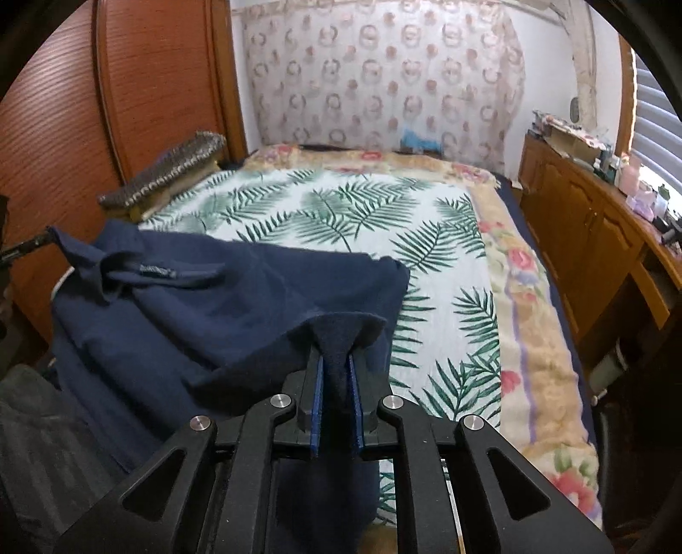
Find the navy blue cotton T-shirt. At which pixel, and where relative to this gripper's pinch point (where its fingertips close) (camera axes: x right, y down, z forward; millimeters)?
[204,298], offset (-121, -22, 94)

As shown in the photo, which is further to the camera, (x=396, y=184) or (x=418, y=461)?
(x=396, y=184)

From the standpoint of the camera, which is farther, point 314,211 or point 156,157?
point 156,157

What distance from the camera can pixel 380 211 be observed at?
0.345 m

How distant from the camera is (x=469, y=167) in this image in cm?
122.6

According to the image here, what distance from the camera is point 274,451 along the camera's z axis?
0.199 ft

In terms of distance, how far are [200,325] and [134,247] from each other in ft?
0.593

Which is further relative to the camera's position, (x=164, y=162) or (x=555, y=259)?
(x=555, y=259)

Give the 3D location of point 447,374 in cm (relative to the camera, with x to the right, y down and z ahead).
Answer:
(8.3, 6.7, 17.0)

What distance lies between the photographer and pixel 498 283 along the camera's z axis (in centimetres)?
58.4

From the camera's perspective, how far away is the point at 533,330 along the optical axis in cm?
46.7

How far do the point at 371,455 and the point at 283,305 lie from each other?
154 mm

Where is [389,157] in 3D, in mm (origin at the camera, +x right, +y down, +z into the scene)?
(303, -681, 1295)

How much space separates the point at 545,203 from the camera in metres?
1.229

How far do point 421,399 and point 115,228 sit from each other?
455mm

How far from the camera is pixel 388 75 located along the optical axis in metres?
1.486

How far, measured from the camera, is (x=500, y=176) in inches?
46.26

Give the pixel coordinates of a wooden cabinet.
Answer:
[596, 238]

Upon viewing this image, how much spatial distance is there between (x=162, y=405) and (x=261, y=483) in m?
0.160
